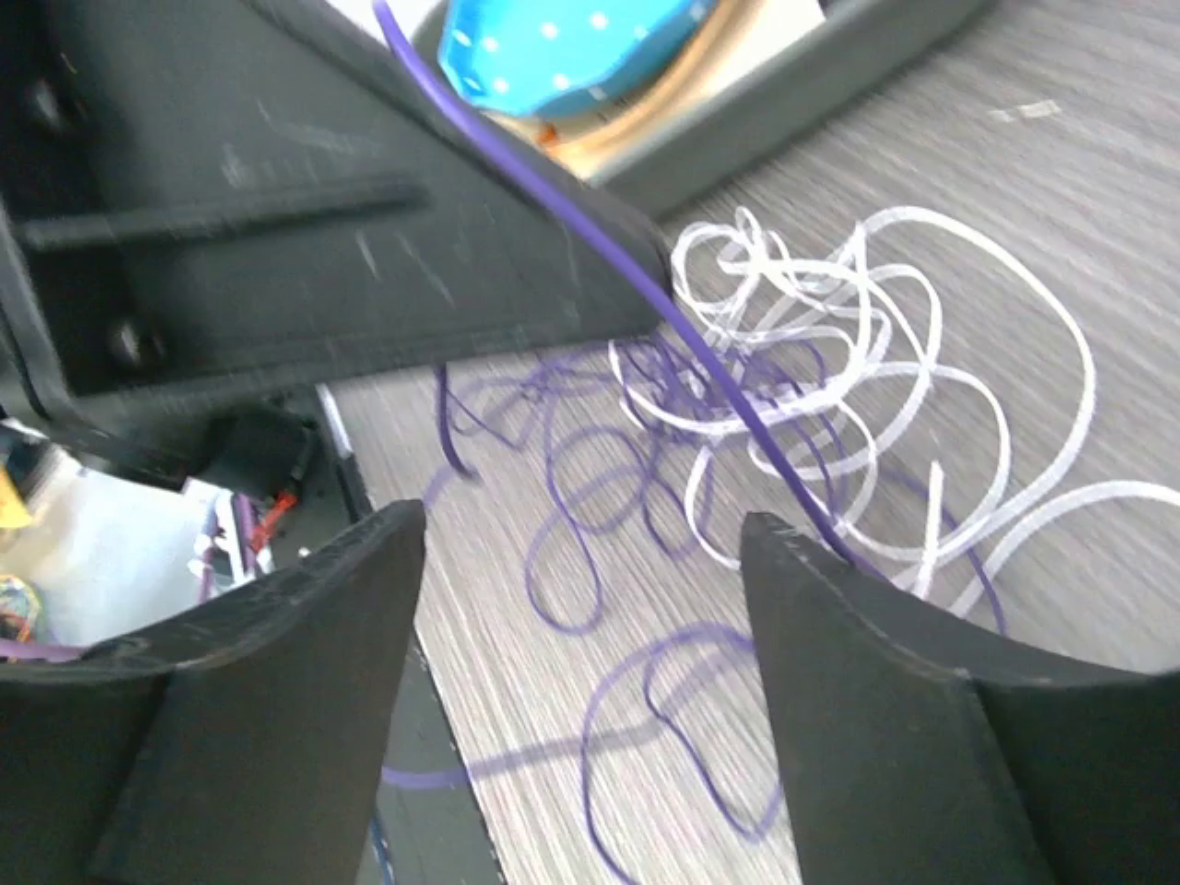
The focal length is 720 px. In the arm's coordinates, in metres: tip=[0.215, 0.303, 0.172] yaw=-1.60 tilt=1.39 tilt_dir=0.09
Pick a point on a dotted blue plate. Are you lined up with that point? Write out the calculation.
Dotted blue plate: at (546, 59)
Where the gripper would land, going straight down: (579, 528)
Gap right in the picture ≈ -0.080 m
Gap up in the picture ≈ 0.309 m
Picture right, in the arm's axes = (cos(yaw), sin(yaw)) = (cos(-1.60), sin(-1.60)) = (-0.029, -1.000)
Picture up, in the arm's axes = (-sin(yaw), cos(yaw)) = (1.000, -0.029)
Move = gap right * picture right + gap up * picture up = -0.080 * (-0.029, -1.000) + 0.309 * (1.000, -0.029) = (0.311, 0.071) m
Goal = tip + move = (0.215, 0.303) + (0.311, 0.071) = (0.526, 0.374) m
Distance to move = sqrt(0.311^2 + 0.071^2) = 0.319 m
Lined up (within 0.02 m)? 0.319 >= 0.02, so no
